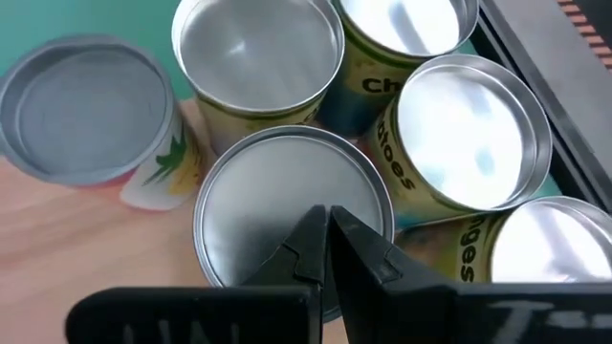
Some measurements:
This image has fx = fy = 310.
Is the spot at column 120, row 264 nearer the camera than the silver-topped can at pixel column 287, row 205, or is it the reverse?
Comparing how far the spot at column 120, row 264 and the silver-topped can at pixel column 287, row 205 are from the camera, the nearer is the silver-topped can at pixel column 287, row 205.
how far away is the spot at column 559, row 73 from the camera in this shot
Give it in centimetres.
The estimated depth of the spot at column 559, row 73 from the camera is 33.4 centimetres.
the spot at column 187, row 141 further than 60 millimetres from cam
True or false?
true
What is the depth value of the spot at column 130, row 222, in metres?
From where the picture was taken, the spot at column 130, row 222 is about 0.186 metres away.
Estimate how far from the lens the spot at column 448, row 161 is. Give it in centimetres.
The distance from the camera to the spot at column 448, row 161 is 11.8 centimetres.
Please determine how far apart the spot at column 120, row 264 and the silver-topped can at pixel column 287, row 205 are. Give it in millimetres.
The segment joining the spot at column 120, row 264 and the silver-topped can at pixel column 287, row 205 has a length of 126 millimetres.
